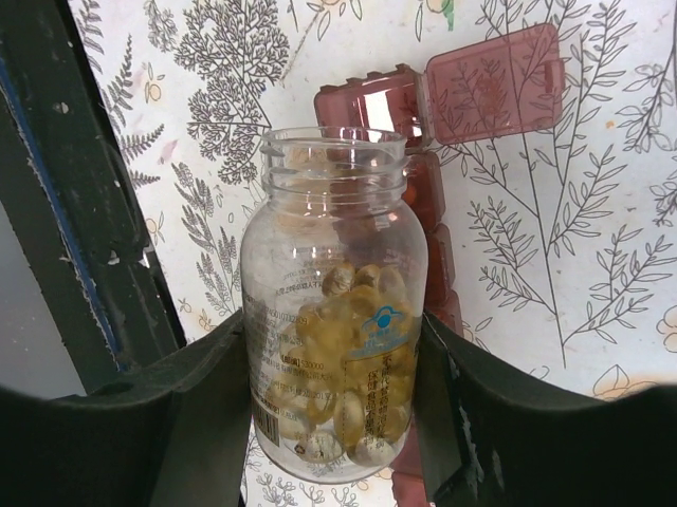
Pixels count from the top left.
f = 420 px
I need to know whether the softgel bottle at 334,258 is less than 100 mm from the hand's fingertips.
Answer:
yes
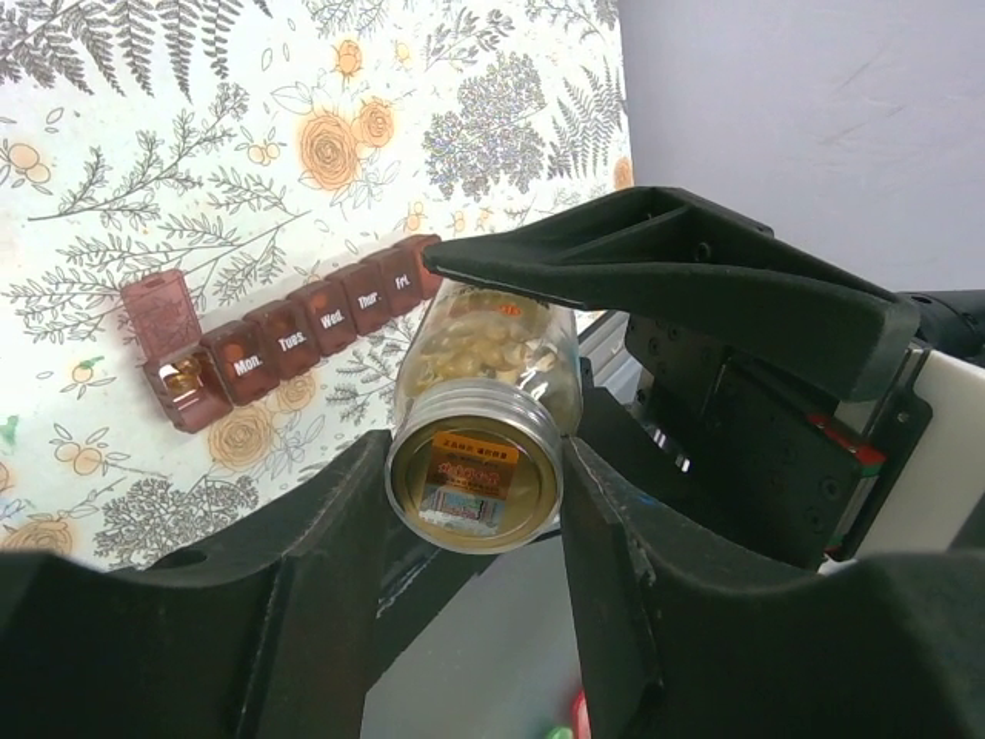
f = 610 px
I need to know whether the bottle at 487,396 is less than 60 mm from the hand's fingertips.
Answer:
yes
